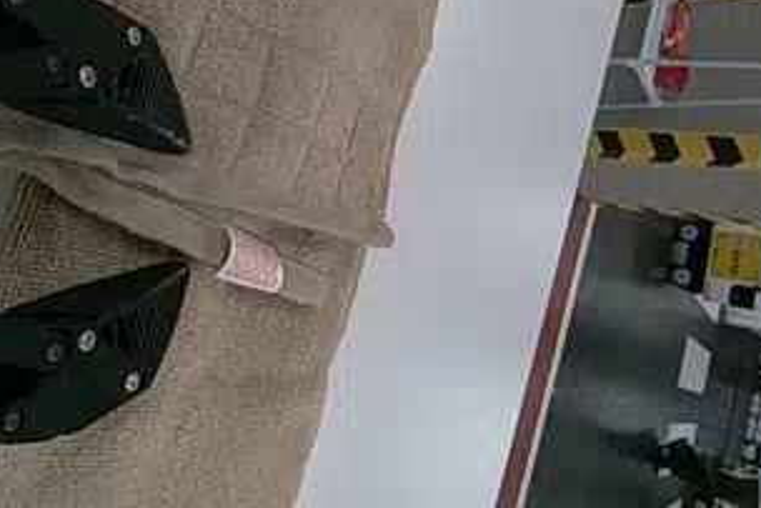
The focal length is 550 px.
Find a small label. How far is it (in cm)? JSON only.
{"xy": [251, 269], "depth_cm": 21.3}
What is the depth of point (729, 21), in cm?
193.9
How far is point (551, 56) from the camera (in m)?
0.45
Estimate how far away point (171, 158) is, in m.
0.20
